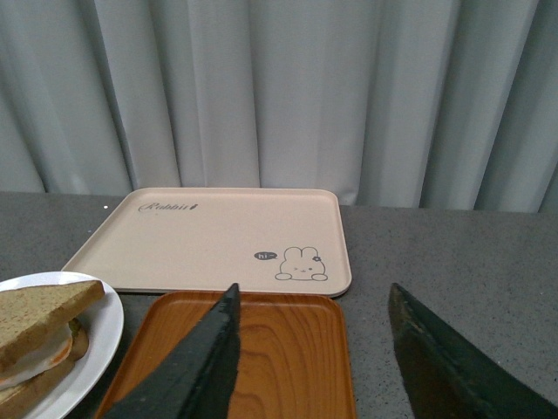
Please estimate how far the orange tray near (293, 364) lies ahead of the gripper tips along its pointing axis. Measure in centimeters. 14.7 centimeters
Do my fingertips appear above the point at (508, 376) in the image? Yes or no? Yes
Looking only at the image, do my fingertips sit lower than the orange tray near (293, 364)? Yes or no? No
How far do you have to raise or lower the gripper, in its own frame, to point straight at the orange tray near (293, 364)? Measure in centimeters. 23.2 centimeters down
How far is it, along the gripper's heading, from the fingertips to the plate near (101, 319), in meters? 0.187 meters
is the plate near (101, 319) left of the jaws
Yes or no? Yes
